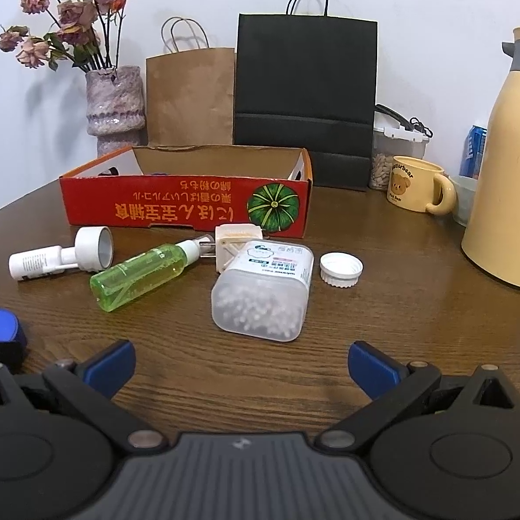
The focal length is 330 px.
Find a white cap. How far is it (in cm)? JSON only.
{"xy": [341, 268], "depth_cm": 29.2}
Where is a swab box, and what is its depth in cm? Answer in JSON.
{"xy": [264, 289], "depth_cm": 21.7}
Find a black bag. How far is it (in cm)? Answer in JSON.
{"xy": [306, 98], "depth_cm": 52.2}
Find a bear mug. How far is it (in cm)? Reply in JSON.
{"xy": [418, 190], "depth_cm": 47.4}
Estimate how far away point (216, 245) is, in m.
0.295
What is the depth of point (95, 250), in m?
0.287
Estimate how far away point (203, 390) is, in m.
0.193
